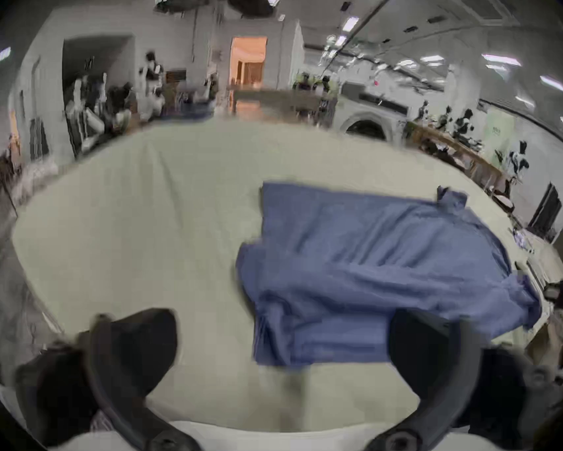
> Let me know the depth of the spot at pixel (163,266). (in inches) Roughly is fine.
8 inches.
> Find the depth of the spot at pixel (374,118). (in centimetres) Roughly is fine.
116 centimetres.
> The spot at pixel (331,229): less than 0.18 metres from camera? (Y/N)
N.
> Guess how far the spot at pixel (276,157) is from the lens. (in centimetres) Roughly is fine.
49 centimetres.
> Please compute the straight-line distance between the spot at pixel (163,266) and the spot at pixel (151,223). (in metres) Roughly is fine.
0.09 metres.
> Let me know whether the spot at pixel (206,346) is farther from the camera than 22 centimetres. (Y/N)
N.
